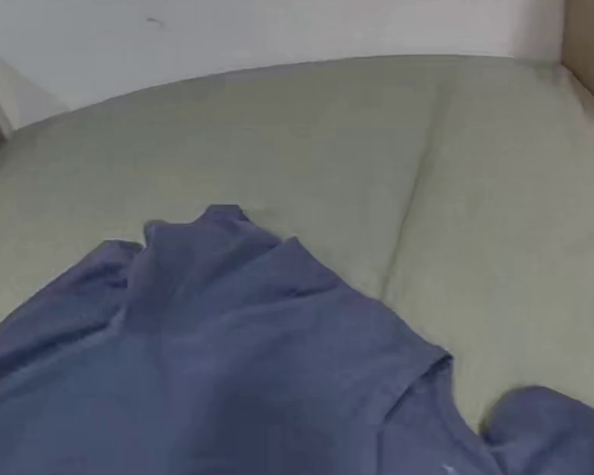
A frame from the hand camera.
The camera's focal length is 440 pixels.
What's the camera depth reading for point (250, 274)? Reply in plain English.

Point (250, 274) is at a depth of 388 mm.

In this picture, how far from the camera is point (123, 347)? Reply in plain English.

The distance between the camera and point (123, 347) comes out to 351 mm.

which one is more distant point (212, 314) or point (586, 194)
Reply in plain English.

Between point (212, 314) and point (586, 194), the greater distance from the camera belongs to point (586, 194).

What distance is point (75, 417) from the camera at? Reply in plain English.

Looking through the camera, point (75, 417) is about 302 mm away.

